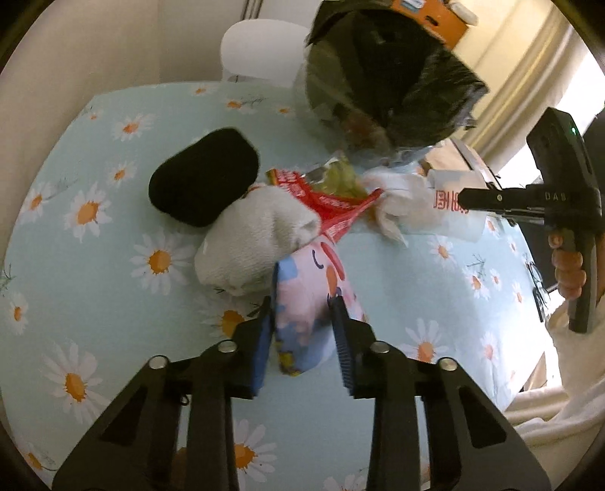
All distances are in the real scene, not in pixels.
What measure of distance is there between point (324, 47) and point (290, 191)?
0.16 m

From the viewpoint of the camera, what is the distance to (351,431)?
0.13 meters

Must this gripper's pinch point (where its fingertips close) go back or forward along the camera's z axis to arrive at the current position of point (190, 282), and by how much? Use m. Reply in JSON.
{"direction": "forward", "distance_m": 0.026}

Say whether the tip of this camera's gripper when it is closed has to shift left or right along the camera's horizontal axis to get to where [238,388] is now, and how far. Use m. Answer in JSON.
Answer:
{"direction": "left", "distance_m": 0.020}

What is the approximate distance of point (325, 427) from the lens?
5.16 inches

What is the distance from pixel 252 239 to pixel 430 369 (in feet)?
0.35

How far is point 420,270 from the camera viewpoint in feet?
0.75

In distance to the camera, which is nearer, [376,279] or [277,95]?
[376,279]

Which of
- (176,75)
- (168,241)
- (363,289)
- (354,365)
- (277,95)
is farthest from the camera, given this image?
(176,75)

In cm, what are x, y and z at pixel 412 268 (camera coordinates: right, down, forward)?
(11.7, 2.4, 22.6)

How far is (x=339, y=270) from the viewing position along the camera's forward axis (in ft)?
0.46

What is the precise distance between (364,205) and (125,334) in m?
0.22

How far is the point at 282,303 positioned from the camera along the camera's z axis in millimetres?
110

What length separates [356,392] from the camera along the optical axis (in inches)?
2.54

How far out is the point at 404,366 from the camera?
0.212 feet

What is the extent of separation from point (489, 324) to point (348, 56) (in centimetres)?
35.7

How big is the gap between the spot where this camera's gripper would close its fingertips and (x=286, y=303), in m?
0.02

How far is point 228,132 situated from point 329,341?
0.17 m

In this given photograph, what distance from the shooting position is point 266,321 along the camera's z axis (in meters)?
0.10

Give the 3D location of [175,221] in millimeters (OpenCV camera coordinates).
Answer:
(-105, -20, 174)

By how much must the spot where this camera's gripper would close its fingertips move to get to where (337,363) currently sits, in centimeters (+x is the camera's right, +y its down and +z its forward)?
(2.7, 5.4, 2.8)

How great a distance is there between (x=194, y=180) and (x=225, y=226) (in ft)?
0.13

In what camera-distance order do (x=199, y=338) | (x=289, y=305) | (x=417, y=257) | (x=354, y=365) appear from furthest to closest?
(x=417, y=257), (x=199, y=338), (x=289, y=305), (x=354, y=365)

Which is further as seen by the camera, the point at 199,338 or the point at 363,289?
the point at 363,289

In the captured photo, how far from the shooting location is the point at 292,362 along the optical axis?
0.379 ft

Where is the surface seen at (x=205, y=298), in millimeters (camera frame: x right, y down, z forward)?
(-69, 38, 155)
